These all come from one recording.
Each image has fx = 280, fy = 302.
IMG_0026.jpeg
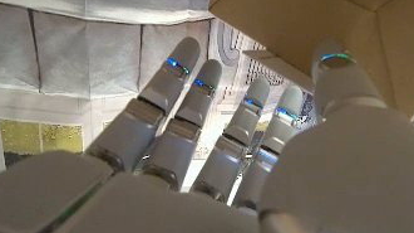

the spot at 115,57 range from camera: 60.3 centimeters
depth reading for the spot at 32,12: 54.5 centimeters
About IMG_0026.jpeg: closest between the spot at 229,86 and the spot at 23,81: the spot at 23,81
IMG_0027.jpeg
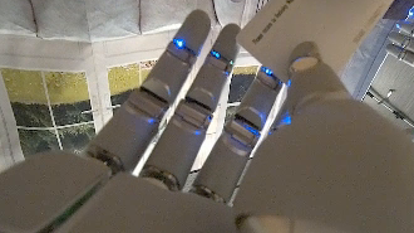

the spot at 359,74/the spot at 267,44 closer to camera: the spot at 267,44
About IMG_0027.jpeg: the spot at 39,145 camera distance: 69.2 centimeters
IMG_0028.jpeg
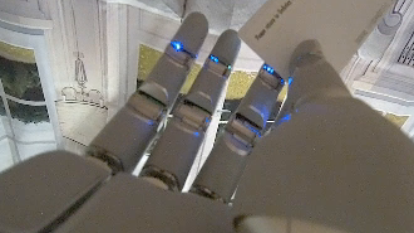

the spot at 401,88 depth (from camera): 60.9 centimeters
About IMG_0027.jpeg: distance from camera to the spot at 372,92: 194.2 centimeters
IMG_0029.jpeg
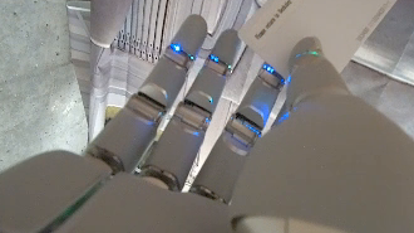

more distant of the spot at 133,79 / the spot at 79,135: the spot at 79,135
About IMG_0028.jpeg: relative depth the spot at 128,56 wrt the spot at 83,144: -13.9 centimeters
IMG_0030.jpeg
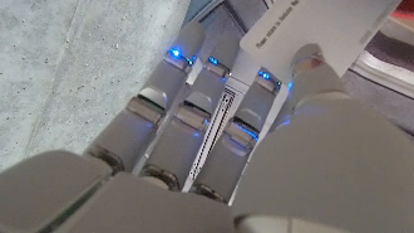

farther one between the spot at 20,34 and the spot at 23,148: the spot at 23,148
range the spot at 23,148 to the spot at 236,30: 38.3 centimeters
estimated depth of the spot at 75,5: 43.1 centimeters
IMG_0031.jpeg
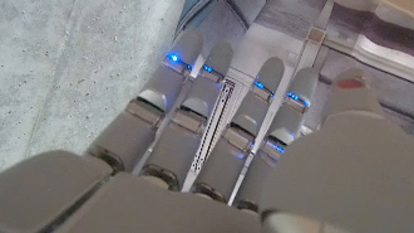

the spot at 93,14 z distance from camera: 47.0 centimeters
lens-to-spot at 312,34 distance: 46.5 centimeters
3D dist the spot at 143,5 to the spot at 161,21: 6.5 centimeters
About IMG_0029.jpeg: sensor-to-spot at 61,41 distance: 65.1 centimeters
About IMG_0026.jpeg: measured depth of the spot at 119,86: 63.8 centimeters
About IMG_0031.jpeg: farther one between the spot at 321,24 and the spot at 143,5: the spot at 143,5
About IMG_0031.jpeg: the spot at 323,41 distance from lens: 45.7 centimeters
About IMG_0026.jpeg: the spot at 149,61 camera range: 64.5 centimeters
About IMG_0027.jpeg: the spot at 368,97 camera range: 196.3 centimeters
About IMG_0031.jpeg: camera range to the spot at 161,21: 60.8 centimeters
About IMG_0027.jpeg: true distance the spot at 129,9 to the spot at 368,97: 194.1 centimeters
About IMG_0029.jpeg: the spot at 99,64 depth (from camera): 57.2 centimeters
